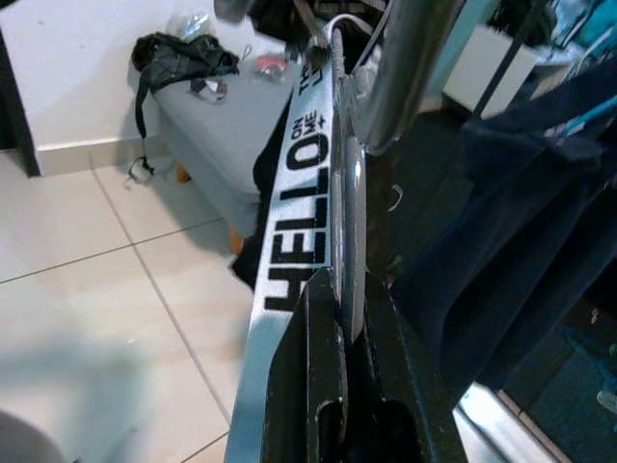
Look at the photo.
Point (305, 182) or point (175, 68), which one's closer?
point (305, 182)

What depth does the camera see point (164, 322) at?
954 millimetres

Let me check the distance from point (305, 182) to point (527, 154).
288 millimetres

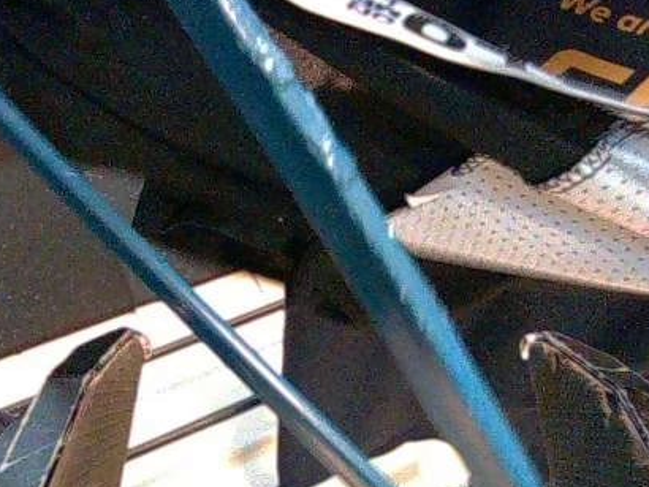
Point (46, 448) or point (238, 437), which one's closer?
point (46, 448)

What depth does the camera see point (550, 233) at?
260 millimetres

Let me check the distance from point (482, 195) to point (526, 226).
22 millimetres

